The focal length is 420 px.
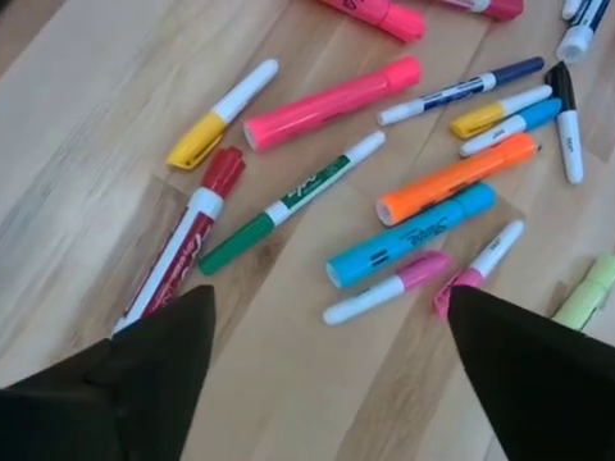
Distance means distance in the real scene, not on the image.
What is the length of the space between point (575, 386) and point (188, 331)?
7.0 cm

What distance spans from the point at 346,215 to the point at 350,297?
4.9 cm

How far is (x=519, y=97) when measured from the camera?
0.950ft

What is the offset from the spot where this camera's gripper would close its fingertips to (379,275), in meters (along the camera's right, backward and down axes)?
(0.036, -0.145, 0.008)

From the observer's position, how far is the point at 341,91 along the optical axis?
246 mm

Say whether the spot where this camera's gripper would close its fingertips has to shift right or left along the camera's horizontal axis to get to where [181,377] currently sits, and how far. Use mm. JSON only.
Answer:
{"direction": "left", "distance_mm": 33}

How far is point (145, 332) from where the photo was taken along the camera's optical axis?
7.6cm

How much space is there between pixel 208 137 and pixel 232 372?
130 millimetres

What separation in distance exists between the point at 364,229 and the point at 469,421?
13.9cm

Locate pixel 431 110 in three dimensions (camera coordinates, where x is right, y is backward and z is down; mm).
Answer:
(82, -278, -80)

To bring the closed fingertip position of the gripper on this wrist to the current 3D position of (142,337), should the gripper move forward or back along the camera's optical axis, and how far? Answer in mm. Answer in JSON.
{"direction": "back", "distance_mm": 36}

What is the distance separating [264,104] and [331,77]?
4.7cm

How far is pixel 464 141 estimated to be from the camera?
282 millimetres

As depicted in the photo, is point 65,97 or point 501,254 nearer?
point 65,97

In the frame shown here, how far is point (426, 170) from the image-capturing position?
0.890ft

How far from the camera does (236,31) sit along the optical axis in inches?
9.73

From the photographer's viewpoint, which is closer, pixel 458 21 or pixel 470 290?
pixel 470 290

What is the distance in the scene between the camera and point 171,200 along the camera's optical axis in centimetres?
22.7

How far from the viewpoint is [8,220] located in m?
0.205

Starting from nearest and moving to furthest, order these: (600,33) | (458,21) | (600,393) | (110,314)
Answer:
(600,393) < (110,314) < (458,21) < (600,33)

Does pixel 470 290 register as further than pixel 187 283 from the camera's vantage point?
No

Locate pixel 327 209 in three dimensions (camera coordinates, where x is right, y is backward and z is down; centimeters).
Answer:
(1.2, -25.1, -1.3)

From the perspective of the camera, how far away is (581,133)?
31.0 cm

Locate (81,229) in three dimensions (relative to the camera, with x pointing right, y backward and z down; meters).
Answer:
(-0.118, -0.213, 0.000)

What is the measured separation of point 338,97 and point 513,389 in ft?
0.647

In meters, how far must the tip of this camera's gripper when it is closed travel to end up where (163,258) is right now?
0.134

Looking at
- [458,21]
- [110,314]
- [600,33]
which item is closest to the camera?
[110,314]
